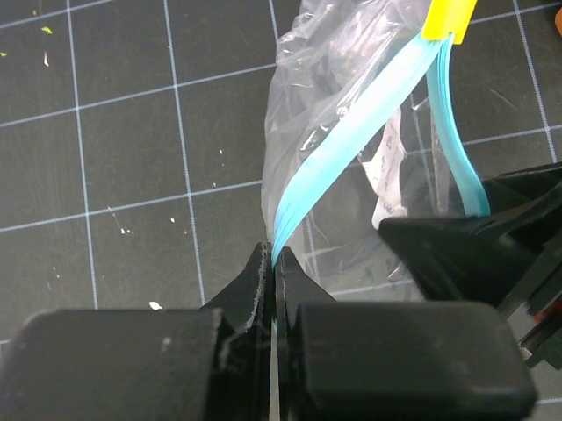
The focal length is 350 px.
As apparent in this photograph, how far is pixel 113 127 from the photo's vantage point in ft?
1.097

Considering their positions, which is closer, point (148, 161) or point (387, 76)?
point (387, 76)

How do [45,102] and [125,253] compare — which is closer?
[125,253]

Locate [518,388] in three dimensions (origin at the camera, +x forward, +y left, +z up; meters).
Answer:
(0.030, -0.021, -0.015)

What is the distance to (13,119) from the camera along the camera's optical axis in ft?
1.142

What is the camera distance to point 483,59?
299 mm

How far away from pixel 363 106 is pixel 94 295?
1.016 ft

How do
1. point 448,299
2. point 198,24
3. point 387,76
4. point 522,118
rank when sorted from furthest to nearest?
point 198,24, point 522,118, point 448,299, point 387,76

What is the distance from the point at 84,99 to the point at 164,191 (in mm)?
129

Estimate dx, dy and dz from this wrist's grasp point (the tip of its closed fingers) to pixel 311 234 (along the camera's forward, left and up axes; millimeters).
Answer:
(154, -29, -1)

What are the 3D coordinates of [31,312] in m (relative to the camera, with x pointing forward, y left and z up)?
(0.327, 0.240, -0.096)

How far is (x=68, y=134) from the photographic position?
1.113 feet

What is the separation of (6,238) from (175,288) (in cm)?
18.2

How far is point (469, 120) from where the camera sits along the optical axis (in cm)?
29.6

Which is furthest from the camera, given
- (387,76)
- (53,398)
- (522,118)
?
(522,118)

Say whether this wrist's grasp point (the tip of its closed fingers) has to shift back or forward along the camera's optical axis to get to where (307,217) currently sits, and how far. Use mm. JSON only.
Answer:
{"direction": "forward", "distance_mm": 156}

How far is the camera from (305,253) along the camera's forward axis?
302mm

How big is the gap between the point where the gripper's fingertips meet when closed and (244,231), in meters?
0.163

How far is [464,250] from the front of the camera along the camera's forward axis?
0.146m

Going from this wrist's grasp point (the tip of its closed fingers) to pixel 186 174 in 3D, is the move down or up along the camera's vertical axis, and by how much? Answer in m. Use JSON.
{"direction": "up", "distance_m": 0.054}

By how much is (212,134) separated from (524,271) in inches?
10.52

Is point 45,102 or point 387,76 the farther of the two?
point 45,102

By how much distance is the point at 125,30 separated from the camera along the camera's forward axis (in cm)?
34.3

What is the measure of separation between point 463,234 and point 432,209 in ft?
0.521

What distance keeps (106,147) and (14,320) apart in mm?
188

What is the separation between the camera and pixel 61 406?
2.9 centimetres

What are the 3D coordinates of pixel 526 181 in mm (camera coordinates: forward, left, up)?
(172, -124, 15)
